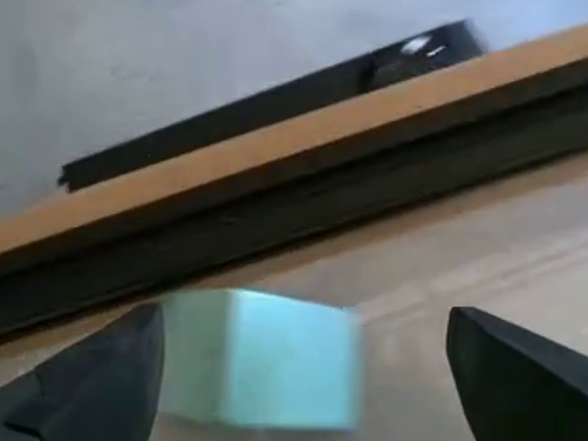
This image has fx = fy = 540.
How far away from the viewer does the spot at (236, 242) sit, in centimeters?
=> about 14.9 centimeters
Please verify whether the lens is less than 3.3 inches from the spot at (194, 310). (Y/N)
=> N
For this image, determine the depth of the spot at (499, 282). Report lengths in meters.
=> about 0.150 meters
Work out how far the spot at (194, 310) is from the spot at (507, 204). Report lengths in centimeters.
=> about 9.1 centimeters
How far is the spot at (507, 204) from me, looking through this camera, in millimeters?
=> about 155 millimeters
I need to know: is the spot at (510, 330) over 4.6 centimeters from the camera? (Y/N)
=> Y
